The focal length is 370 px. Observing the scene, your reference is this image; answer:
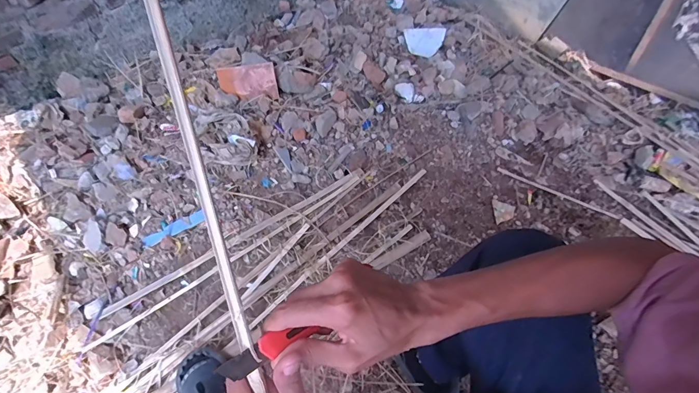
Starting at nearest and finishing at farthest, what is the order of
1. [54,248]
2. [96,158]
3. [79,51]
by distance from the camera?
[54,248], [96,158], [79,51]

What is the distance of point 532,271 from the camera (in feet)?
1.264

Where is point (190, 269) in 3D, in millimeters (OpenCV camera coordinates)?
(-446, 205, 982)

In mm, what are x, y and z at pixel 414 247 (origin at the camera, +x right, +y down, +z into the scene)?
(173, 139, 1006)

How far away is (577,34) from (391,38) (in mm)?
635

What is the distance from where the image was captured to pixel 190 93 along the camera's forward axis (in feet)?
4.151

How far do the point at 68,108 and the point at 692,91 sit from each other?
200.2 centimetres

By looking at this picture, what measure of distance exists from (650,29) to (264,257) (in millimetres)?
1340

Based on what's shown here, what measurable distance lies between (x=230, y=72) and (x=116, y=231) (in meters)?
0.638

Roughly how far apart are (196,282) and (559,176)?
1.121m

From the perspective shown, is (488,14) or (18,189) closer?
(18,189)

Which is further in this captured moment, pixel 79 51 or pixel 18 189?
pixel 79 51

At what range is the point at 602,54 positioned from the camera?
1311 millimetres

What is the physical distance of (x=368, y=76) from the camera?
4.385 ft

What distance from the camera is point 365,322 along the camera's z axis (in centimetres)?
29.7

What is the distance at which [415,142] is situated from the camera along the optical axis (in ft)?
4.066

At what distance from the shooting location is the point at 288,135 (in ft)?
3.991

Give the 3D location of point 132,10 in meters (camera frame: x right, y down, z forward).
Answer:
(-0.766, -0.652, 1.257)

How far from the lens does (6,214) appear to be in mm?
1011

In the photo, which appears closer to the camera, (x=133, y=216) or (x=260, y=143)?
(x=133, y=216)

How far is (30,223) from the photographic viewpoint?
1.013 meters

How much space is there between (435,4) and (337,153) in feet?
2.791

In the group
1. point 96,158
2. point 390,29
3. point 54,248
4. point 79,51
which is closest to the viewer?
point 54,248
